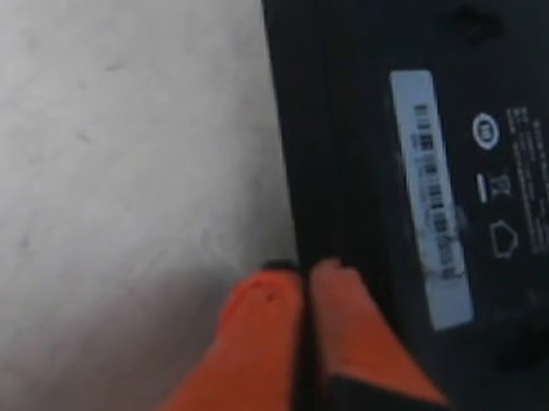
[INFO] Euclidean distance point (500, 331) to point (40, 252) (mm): 69
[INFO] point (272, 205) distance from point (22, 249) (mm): 41
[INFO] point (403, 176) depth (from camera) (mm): 117
